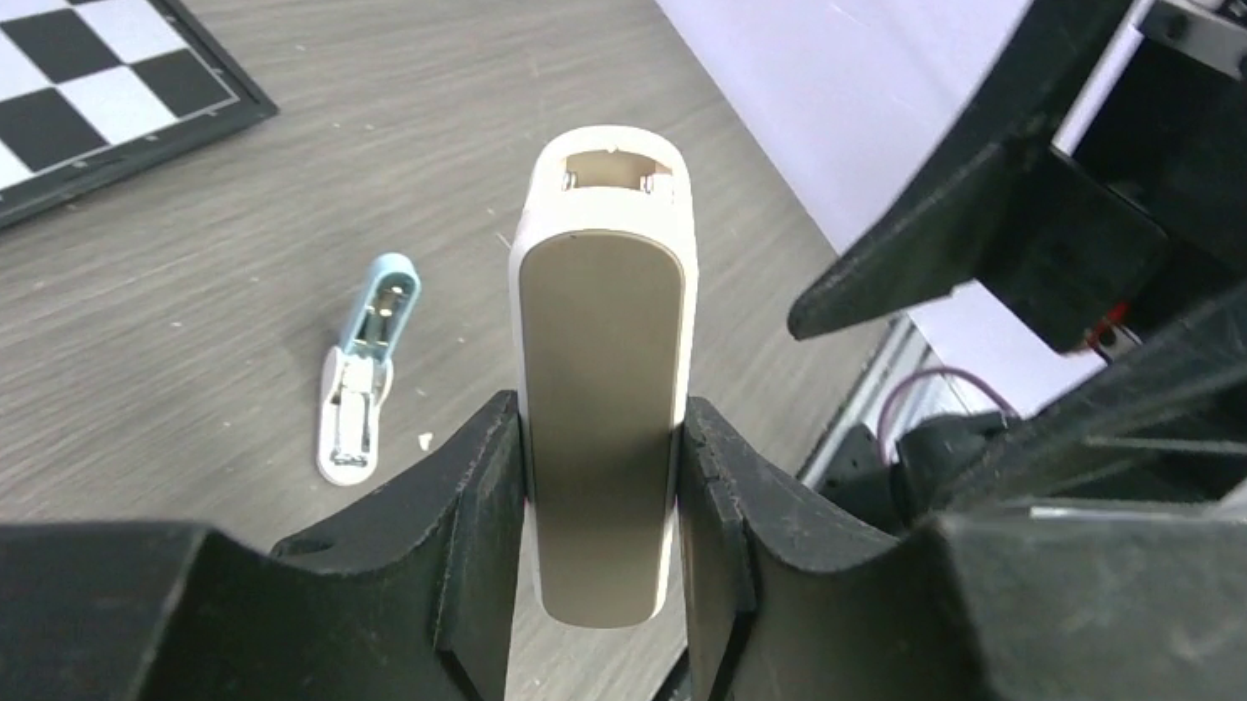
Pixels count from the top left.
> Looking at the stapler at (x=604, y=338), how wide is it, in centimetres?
Approximately 2.7 centimetres.
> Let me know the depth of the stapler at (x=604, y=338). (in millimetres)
Approximately 113 millimetres.
